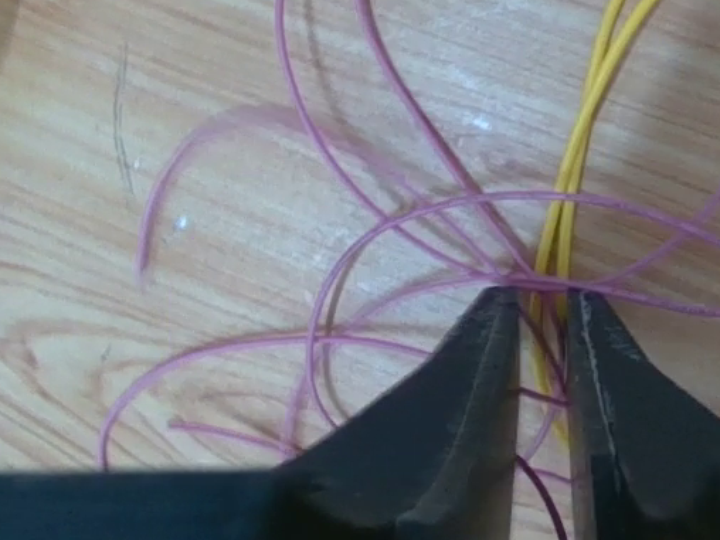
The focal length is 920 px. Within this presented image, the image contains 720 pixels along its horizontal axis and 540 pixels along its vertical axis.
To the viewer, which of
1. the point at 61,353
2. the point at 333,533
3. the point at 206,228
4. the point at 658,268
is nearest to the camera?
the point at 333,533

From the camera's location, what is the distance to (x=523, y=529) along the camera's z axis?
0.168 m

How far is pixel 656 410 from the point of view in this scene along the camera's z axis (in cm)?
9.0

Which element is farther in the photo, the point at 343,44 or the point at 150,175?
the point at 150,175

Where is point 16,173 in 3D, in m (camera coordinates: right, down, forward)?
(-0.062, -0.018, 0.182)

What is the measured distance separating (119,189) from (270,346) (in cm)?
3.9

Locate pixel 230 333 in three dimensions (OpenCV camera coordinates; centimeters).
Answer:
(-2.3, 1.1, 17.7)

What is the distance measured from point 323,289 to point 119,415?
54 mm

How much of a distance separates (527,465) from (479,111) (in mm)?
64

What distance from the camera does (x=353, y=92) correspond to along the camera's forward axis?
0.497 ft

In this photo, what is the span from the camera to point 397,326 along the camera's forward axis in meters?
0.163

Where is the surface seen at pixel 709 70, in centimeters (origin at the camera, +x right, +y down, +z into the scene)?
(5.2, -3.0, 12.9)

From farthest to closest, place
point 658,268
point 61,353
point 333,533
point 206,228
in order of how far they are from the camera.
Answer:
1. point 61,353
2. point 206,228
3. point 658,268
4. point 333,533

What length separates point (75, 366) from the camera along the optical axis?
0.631ft

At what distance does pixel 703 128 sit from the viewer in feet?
0.433

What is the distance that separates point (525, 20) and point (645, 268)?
0.044 meters

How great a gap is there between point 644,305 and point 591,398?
54 mm

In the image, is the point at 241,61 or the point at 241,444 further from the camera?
the point at 241,444

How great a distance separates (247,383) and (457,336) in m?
0.069

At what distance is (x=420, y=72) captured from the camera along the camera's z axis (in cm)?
14.6

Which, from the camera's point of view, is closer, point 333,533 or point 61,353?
point 333,533

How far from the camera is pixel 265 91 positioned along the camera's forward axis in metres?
0.158

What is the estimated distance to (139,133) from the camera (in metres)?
0.169
